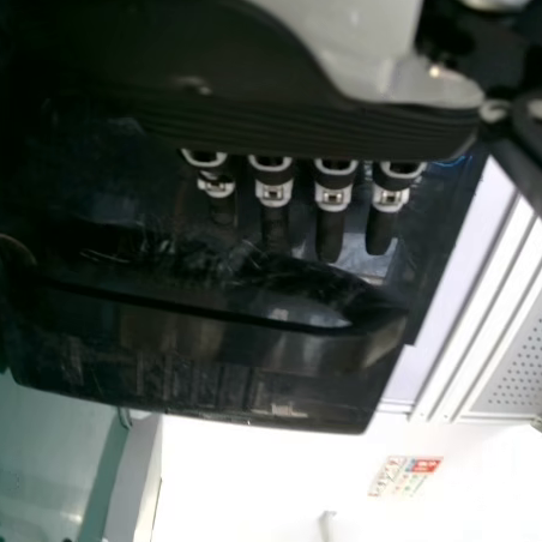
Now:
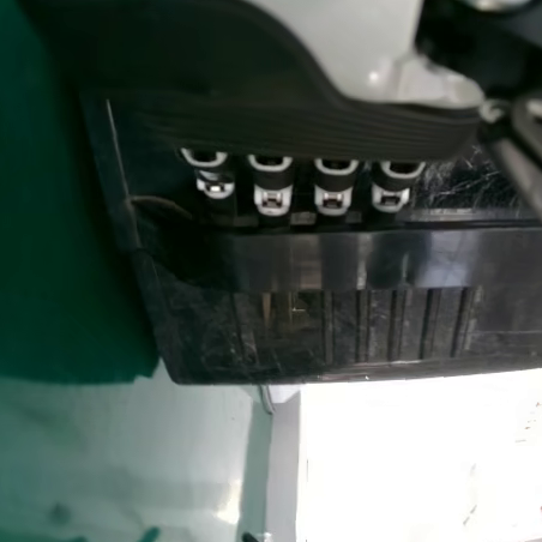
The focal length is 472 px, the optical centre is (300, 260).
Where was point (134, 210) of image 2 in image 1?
out of view
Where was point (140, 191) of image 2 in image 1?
[1, 229]
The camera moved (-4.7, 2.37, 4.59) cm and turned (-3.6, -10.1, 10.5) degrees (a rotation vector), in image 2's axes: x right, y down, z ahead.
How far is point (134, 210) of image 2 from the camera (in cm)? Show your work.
In image 1: out of view, so can't triangulate
Depth by eye ≈ 17.3 cm
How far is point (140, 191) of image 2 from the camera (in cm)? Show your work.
In image 1: (1, 229)
Lens distortion: too large to triangulate
Depth by eye ≈ 16.9 cm
